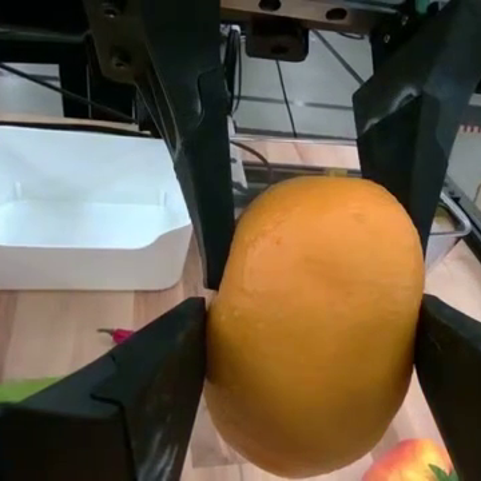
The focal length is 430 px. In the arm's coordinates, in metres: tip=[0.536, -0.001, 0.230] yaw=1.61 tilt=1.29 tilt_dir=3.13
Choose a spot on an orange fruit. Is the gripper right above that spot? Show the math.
Orange fruit: at (313, 313)
Going straight down, the gripper lands at: (310, 317)
Gap right in the picture: about -0.004 m
Gap up in the picture: about -0.013 m
Picture right, in the arm's axes = (cos(yaw), sin(yaw)) = (cos(1.61), sin(1.61)) = (-0.039, 0.999)
Picture up, in the arm's axes = (-sin(yaw), cos(yaw)) = (-0.999, -0.039)
Move = gap right * picture right + gap up * picture up = -0.004 * (-0.039, 0.999) + (-0.013) * (-0.999, -0.039) = (0.013, -0.003) m
Target = tip + move = (0.536, -0.001) + (0.013, -0.003) = (0.549, -0.004) m
Length of the move = sqrt(0.013^2 + (-0.003)^2) = 0.013 m
Lined up (within 0.02 m)? 0.013 < 0.02, so yes
